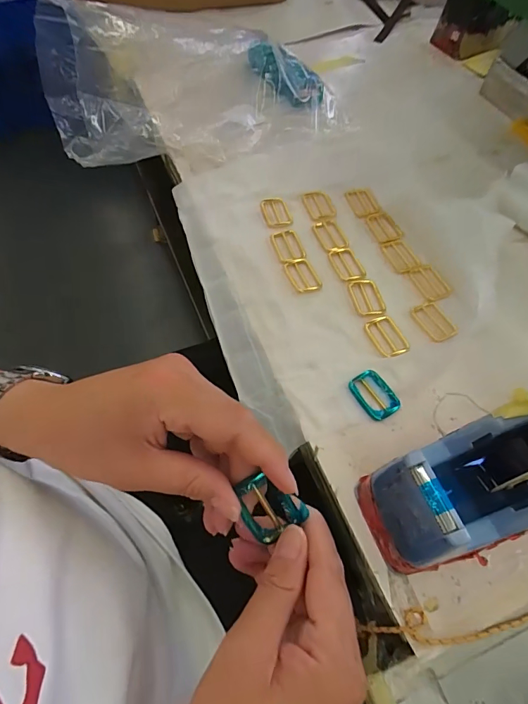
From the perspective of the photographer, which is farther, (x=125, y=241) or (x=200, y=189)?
(x=125, y=241)

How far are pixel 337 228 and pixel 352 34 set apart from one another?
17.95 inches

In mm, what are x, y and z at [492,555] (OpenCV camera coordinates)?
(169, 150, 306)

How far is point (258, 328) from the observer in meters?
0.411

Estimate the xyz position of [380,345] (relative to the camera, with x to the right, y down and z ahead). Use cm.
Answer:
(11.2, -0.6, 39.9)

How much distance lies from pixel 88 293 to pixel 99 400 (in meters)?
2.459

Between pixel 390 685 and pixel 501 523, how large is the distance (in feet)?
0.415

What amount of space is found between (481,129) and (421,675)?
630 millimetres

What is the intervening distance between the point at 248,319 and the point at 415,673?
305 millimetres

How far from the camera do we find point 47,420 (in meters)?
0.253

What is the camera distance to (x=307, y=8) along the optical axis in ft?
2.437

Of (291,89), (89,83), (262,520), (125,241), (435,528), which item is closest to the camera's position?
(435,528)

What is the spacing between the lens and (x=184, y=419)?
22.1 centimetres

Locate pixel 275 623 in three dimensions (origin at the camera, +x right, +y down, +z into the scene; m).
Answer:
(0.006, 0.139, 0.212)

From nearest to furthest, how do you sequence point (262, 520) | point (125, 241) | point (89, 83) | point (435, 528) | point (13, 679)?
1. point (13, 679)
2. point (435, 528)
3. point (262, 520)
4. point (89, 83)
5. point (125, 241)

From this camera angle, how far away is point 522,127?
1.901 feet

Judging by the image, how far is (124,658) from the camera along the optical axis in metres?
0.239

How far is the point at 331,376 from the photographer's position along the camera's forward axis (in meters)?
0.378

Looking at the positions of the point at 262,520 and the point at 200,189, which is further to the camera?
the point at 200,189

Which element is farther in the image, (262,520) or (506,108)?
(506,108)

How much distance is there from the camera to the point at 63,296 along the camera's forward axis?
245.2 centimetres

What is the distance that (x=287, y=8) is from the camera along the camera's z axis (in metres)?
0.740

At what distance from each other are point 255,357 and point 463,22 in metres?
0.643
